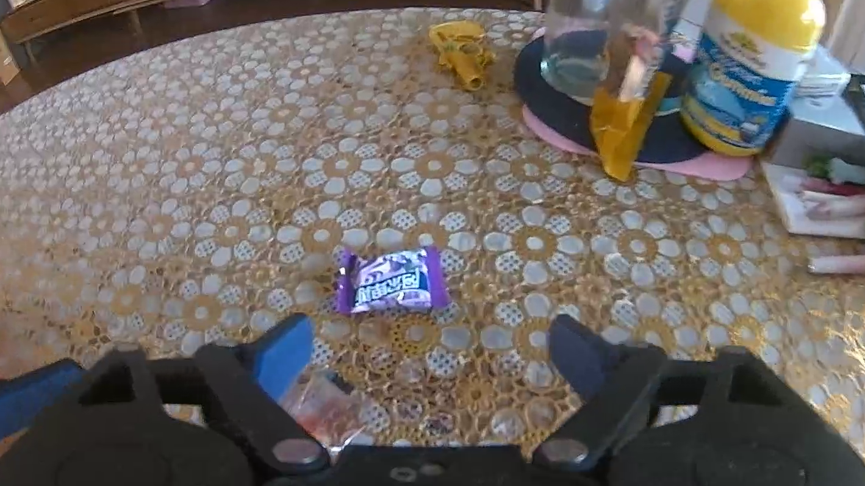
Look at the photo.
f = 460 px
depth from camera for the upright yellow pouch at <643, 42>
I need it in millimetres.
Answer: Close to 176 mm.
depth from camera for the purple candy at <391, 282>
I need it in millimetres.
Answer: Close to 179 mm.
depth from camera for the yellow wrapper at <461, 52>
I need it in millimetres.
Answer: Close to 281 mm.
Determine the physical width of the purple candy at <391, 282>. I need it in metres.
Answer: About 0.023 m across.
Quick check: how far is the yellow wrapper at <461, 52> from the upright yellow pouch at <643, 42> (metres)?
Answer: My estimate is 0.132 m.
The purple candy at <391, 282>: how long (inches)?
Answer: 1.7 in or so.
